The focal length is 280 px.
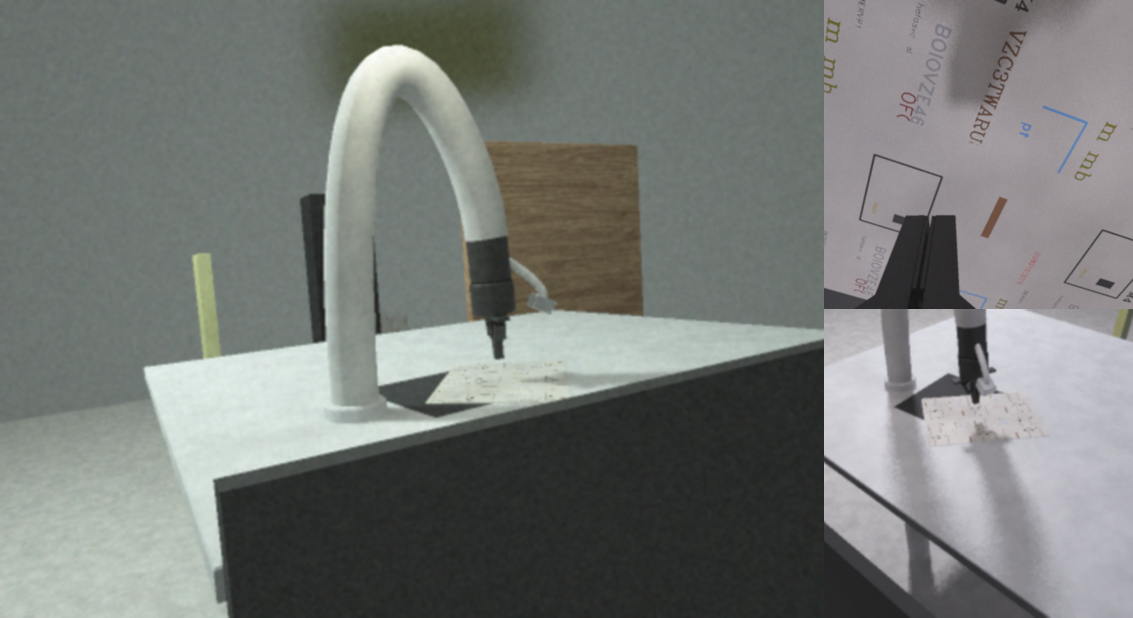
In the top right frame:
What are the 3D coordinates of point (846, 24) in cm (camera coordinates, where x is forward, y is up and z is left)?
(10.4, 4.9, 4.9)

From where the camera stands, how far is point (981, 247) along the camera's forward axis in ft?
0.491

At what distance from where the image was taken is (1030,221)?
0.464 ft

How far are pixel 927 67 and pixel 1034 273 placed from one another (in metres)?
0.120

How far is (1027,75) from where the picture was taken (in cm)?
11.1

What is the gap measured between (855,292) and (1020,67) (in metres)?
0.158

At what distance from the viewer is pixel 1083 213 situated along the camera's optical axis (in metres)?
0.138

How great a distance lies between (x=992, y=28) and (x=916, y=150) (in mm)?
59

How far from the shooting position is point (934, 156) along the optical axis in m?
0.127

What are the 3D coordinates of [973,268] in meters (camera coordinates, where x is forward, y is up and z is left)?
(0.156, -0.062, 0.003)

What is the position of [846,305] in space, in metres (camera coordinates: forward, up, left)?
(0.174, -0.094, 0.082)

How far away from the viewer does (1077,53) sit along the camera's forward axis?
0.352ft

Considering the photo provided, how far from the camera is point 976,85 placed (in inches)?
4.45

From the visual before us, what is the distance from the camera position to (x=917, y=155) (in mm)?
127

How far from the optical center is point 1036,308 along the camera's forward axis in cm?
16.9
